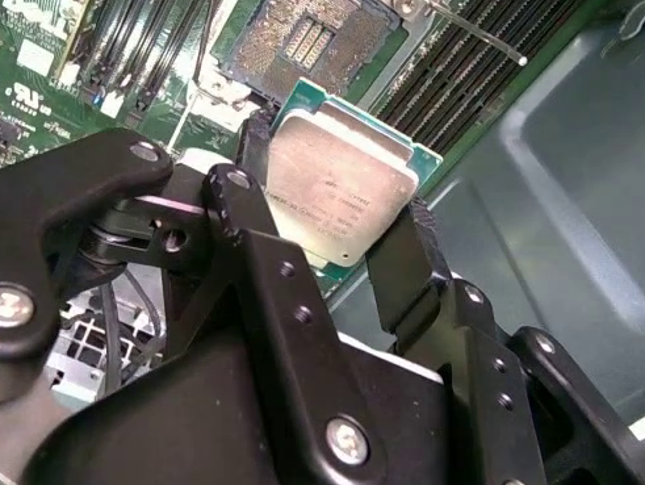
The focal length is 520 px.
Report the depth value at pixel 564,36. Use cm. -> 21.3 cm.
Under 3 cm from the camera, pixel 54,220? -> Nope.
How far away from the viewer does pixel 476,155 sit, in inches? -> 9.5 in.
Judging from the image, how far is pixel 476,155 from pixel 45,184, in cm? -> 20.0 cm.
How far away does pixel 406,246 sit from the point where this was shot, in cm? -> 14.4 cm.
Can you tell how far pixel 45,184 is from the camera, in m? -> 0.081 m.
